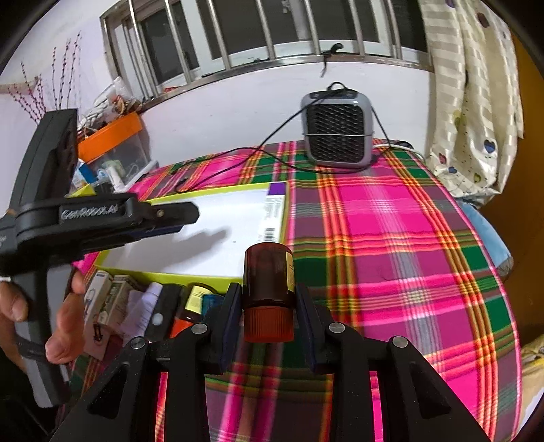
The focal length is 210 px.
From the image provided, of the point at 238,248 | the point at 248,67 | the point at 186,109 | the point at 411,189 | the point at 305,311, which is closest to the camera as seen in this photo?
the point at 305,311

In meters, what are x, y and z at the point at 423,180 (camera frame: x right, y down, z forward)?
(0.259, -0.090, 0.279)

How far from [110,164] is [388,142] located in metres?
0.798

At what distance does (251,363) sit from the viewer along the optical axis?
0.150 metres

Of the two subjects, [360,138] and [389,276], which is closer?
[389,276]

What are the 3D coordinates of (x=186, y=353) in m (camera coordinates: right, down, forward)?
(-0.030, 0.043, 0.063)

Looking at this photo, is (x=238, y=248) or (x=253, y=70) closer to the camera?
(x=238, y=248)

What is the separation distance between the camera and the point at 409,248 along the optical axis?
196 mm

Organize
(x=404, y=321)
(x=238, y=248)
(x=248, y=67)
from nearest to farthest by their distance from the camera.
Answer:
(x=404, y=321), (x=238, y=248), (x=248, y=67)

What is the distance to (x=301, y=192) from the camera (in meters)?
0.308

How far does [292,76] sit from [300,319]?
659mm

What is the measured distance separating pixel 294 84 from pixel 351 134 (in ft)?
1.248

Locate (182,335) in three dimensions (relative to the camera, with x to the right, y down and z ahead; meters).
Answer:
(-0.035, 0.041, 0.072)

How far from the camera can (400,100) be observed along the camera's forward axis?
1.609ft

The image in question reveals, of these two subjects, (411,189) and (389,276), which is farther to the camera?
(411,189)

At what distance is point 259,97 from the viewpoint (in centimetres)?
55.4

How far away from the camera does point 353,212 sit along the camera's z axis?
25.5 centimetres

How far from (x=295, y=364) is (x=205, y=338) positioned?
10.4cm

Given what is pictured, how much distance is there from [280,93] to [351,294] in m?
0.610

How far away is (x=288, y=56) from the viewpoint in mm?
484

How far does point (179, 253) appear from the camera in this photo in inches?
10.23

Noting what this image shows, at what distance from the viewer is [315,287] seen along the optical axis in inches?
7.53

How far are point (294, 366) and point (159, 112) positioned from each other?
811 mm
